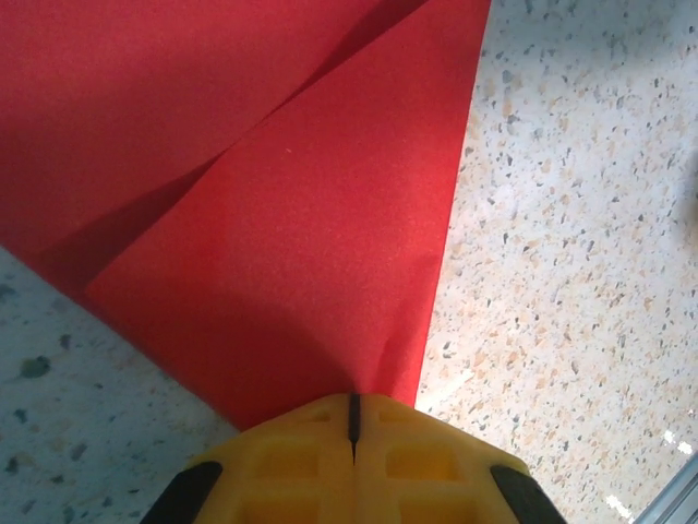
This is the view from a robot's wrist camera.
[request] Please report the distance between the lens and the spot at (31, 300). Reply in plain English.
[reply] Looks like 6.1 centimeters.
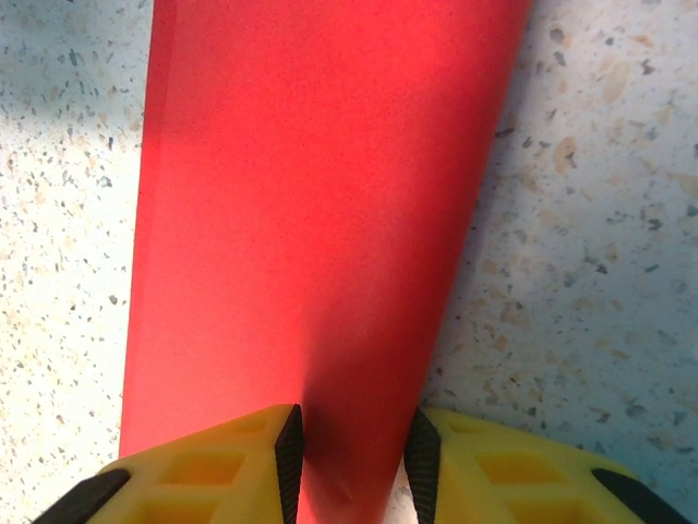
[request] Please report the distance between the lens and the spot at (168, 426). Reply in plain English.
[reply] Looks like 12.9 centimeters.
